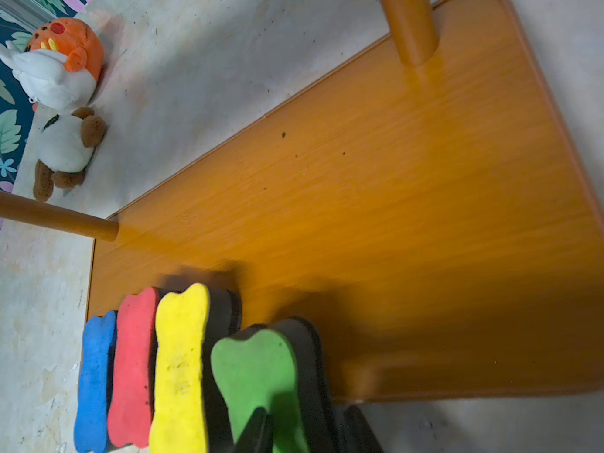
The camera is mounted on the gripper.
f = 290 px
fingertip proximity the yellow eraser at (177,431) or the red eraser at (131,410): the yellow eraser
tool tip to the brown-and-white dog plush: 34.7 cm
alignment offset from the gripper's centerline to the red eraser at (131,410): left: 8.1 cm, down: 3.8 cm
